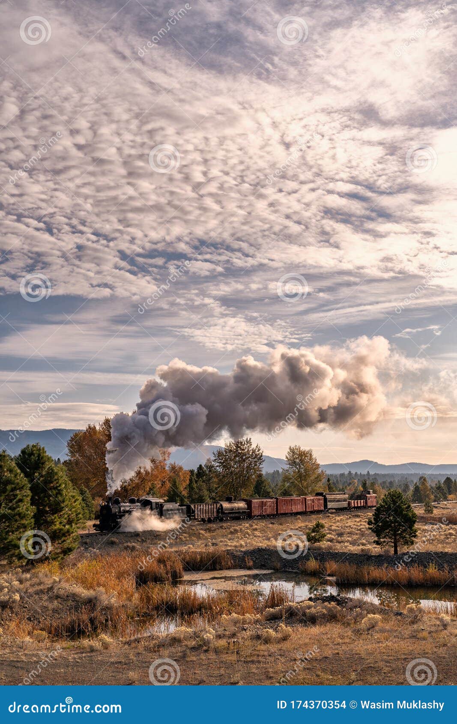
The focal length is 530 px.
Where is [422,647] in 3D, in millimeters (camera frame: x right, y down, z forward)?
(5724, 8415, 15602)

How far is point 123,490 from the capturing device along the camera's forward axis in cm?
7000

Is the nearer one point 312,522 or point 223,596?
point 223,596

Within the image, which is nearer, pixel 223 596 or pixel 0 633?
pixel 0 633

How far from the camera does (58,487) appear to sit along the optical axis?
31.0 metres

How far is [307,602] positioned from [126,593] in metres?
9.21

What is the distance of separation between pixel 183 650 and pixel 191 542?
30.0 meters

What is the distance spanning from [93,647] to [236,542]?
29300 mm

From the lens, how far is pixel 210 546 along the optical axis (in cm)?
4306

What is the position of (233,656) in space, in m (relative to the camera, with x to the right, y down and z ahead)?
(0.15, 8.61, 15.52)

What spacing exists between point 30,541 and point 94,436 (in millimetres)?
44982

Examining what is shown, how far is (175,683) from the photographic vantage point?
1291 centimetres

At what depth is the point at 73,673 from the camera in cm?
1404

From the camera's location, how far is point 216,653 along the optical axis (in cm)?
1595

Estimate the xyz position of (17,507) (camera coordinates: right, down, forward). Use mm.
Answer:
(-11267, 7736, 28281)

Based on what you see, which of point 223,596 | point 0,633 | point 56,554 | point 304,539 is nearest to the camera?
point 0,633

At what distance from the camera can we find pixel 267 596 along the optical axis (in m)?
25.4

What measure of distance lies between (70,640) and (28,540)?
33.0 ft

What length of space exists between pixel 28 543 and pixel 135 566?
7024 millimetres

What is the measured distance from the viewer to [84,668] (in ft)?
47.8

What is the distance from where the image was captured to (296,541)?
45219 mm

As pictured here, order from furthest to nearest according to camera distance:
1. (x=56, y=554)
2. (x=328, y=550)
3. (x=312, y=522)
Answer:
(x=312, y=522), (x=328, y=550), (x=56, y=554)
